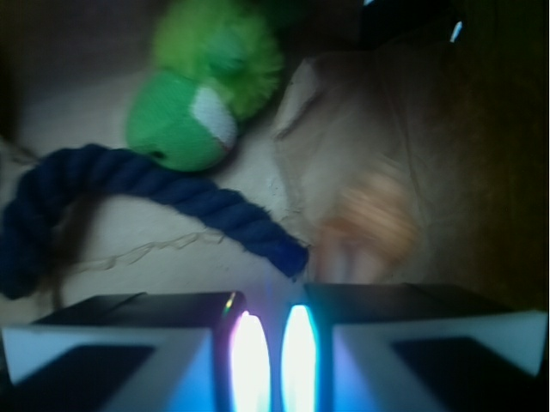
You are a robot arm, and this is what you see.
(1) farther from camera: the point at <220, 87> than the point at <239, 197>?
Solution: no
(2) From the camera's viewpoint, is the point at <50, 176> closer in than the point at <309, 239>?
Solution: yes
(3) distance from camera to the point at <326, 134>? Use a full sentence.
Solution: The depth of the point at <326, 134> is 11.0 centimetres.
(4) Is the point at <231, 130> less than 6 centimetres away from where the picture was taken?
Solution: no
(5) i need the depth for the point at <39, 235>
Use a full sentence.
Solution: By my estimate, the point at <39, 235> is 8.8 centimetres from the camera.
